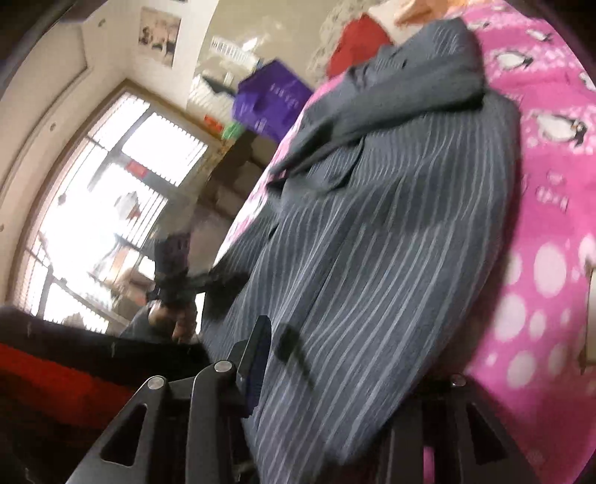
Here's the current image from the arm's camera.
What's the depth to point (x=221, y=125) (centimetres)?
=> Roughly 234 centimetres.
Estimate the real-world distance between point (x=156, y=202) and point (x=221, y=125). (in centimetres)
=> Best guess: 122 centimetres.
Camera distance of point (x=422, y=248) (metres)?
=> 0.12 metres or so.
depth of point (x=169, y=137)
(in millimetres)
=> It's roughly 2201 millimetres from the lens.
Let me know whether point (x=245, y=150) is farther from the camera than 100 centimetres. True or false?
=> True.
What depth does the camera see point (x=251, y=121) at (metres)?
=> Maybe 0.84 metres.
